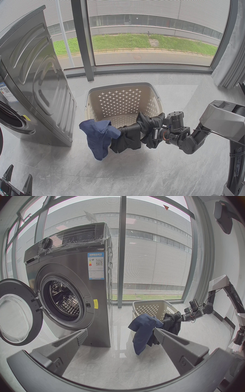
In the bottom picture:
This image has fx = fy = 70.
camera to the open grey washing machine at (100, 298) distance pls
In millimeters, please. 323 mm
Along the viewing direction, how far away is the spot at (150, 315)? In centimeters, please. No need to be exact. 73 cm
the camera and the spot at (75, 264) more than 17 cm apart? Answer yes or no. yes
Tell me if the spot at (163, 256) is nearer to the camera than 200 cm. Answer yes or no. yes
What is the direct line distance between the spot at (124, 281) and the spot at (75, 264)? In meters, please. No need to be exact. 0.91 m
